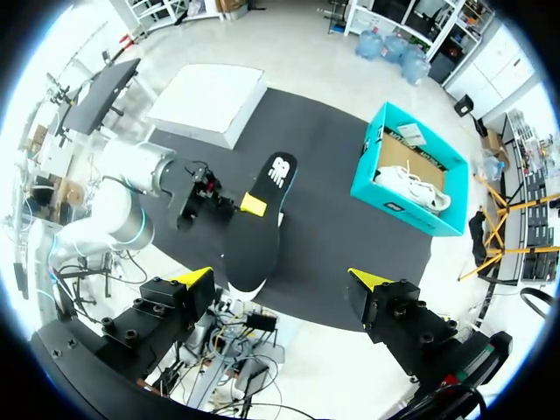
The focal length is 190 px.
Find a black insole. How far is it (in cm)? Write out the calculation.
Location: (251, 241)
Endpoints: (234, 215), (278, 225)
Size in the image = √((278 - 234)² + (225 - 215)²) = 45 px
Physical size ≈ 7.2 cm
Distance from the camera = focal length × physical size / size in the image = 190 × 7.2 / 45 = 30.4 cm
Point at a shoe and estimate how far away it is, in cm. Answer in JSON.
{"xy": [395, 178], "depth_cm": 46.7}
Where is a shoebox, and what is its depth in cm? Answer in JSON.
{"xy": [397, 140], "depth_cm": 56.1}
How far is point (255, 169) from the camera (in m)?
0.56
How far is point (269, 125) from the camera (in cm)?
58.3
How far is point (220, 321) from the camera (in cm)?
104.0
